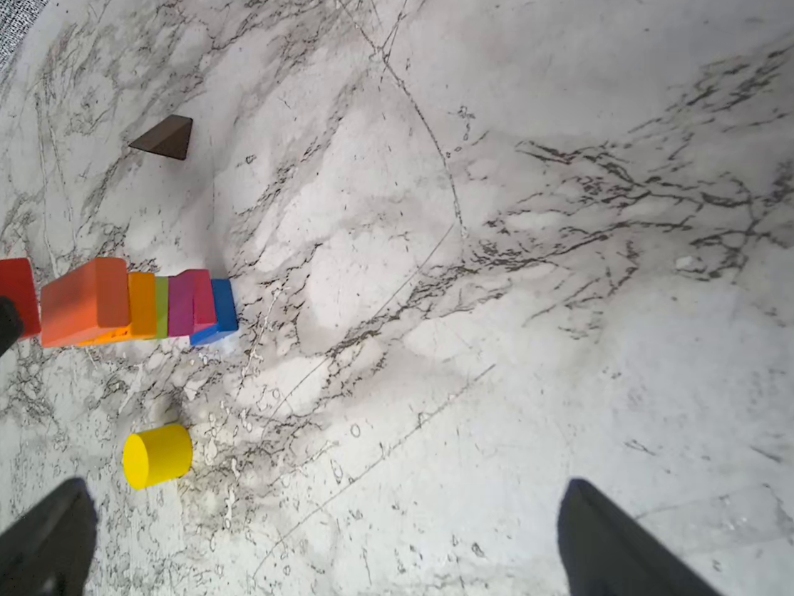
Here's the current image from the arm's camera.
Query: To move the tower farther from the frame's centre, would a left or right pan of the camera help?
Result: Right.
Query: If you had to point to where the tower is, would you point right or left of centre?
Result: Left.
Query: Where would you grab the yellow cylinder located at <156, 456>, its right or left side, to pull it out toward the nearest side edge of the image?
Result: Left.
